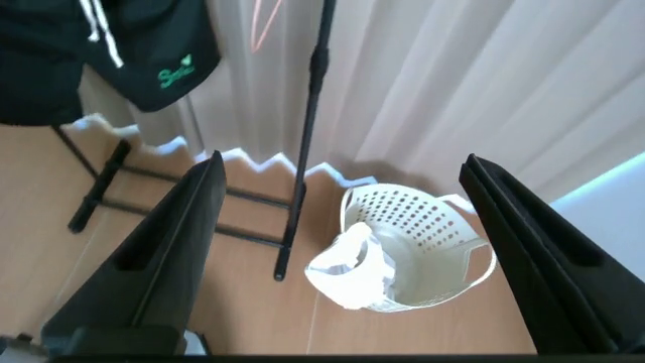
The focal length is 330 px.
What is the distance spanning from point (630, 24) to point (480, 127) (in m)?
0.403

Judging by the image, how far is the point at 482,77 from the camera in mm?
831

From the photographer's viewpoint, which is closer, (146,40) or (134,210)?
(146,40)

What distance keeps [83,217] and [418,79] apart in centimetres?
122.4

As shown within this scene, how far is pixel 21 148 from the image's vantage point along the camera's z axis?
1.273 meters

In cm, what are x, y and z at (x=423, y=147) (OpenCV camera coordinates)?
(36.8, -12.3, 113.6)

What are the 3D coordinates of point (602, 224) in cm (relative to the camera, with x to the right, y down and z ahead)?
(91.7, 13.3, 103.4)

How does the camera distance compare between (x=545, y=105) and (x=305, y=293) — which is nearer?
(x=545, y=105)

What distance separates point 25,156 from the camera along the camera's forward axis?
126.1 cm

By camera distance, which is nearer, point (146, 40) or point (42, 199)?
point (146, 40)

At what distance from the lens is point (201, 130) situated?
1289mm

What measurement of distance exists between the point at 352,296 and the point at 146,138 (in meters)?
1.001

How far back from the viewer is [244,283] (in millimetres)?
1159

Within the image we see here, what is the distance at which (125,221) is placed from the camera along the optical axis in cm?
119.5

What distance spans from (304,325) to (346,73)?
0.852m

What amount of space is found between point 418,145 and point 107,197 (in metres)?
1.166

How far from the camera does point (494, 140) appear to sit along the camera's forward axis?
3.380 feet

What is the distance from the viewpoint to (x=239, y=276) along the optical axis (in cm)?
116.8

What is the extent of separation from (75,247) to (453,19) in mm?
1359

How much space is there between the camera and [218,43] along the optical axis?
893 millimetres

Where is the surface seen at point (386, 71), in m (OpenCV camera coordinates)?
(0.184, -0.303, 0.880)
